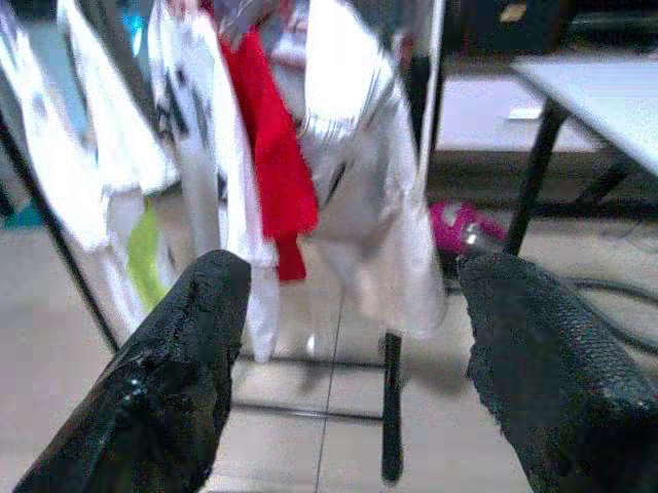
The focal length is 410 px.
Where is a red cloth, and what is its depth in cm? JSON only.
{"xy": [289, 202], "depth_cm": 50.6}
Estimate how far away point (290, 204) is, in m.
0.508
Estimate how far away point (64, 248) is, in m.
0.810
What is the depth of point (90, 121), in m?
0.499
